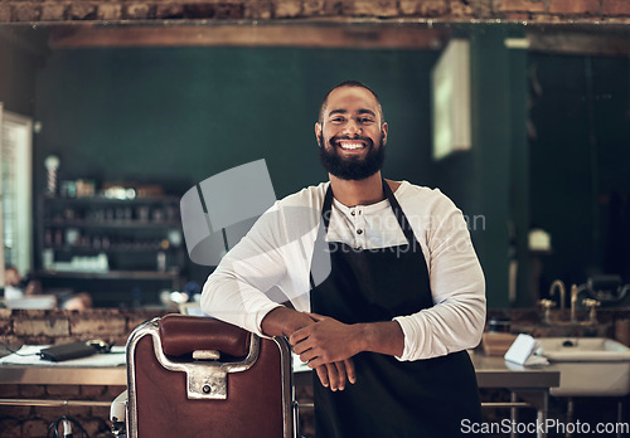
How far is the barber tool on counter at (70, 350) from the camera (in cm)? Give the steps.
Opposite edges: (39, 357), (110, 344)
Physical span ≈ 30.3 cm
Span in pixels = √((110 - 39)² + (357 - 344)²) = 72 px
Focal length ≈ 580 px
Depth = focal length · physical span / span in pixels = 580 · 30.3 / 72 = 244.1 cm
